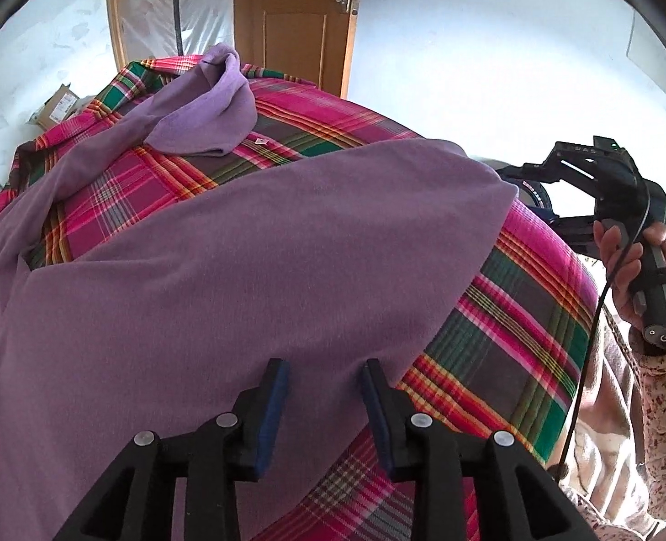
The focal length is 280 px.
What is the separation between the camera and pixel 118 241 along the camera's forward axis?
14.6 cm

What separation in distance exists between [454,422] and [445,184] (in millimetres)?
177

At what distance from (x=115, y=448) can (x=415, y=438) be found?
13.1 centimetres

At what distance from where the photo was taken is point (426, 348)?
14.0 cm

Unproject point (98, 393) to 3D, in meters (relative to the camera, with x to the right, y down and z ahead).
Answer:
(-0.119, 0.059, 0.094)

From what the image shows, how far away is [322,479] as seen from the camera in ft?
0.321

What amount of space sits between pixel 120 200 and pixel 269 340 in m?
0.197

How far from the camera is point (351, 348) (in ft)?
0.416

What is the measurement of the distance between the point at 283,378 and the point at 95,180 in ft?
0.970

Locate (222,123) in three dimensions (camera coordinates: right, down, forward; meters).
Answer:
(-0.115, -0.160, 0.254)

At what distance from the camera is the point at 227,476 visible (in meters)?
0.051

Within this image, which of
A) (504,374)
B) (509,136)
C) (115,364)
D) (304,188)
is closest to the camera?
(115,364)

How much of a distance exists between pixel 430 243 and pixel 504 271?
0.065 m

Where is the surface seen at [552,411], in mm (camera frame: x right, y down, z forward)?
(140, 84, 119)

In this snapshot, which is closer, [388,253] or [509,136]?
[388,253]

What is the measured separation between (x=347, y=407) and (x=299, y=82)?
490 mm

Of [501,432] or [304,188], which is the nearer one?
[501,432]

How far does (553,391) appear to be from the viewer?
0.416 feet

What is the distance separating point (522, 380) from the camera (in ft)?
0.428

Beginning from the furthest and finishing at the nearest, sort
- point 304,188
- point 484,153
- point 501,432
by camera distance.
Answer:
point 484,153, point 304,188, point 501,432

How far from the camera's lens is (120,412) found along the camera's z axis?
0.303ft

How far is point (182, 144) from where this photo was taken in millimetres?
233
